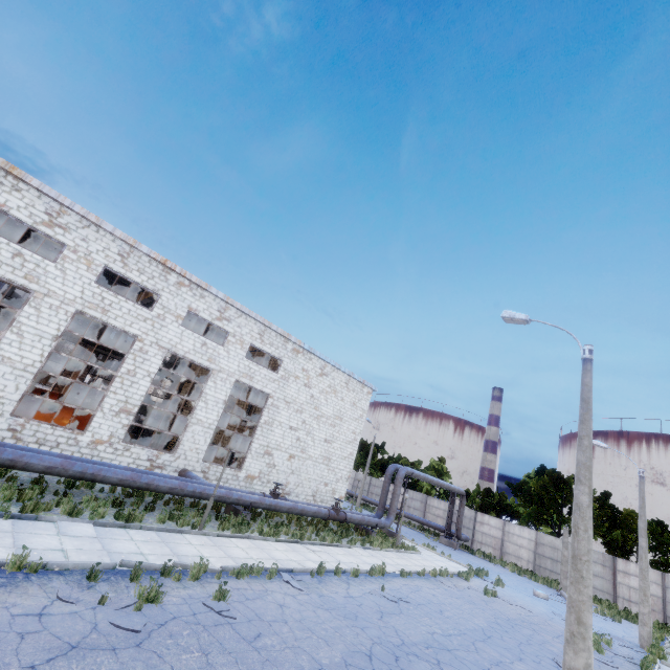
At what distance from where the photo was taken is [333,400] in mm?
27297

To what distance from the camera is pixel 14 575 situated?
6.87 meters

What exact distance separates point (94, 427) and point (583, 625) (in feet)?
62.6

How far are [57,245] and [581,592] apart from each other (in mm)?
29344

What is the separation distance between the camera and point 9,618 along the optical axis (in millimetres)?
5695

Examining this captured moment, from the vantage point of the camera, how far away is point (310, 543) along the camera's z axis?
16547 mm

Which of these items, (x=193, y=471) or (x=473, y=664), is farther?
(x=193, y=471)

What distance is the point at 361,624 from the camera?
9.70m

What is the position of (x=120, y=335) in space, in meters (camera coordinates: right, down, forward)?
(-21.47, 0.05, 33.59)

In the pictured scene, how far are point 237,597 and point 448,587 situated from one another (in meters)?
12.9

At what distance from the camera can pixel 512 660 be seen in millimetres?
10617

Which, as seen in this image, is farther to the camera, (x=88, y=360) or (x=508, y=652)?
(x=88, y=360)

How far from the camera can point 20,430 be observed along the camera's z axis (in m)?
14.2

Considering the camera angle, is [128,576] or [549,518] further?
[549,518]

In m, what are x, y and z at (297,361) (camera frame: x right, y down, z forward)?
(-2.76, 1.98, 24.89)

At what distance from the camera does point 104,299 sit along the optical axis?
54.3 feet

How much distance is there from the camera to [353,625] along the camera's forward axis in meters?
9.48

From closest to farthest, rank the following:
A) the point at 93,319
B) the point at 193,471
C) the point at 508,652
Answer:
the point at 508,652
the point at 93,319
the point at 193,471

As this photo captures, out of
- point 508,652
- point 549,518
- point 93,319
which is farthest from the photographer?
point 549,518

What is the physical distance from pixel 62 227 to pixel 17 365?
21.2ft

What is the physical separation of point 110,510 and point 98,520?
1455 mm

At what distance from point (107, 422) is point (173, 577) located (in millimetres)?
10550

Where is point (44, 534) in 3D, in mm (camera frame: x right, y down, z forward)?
(-7791, 5349, 8984)
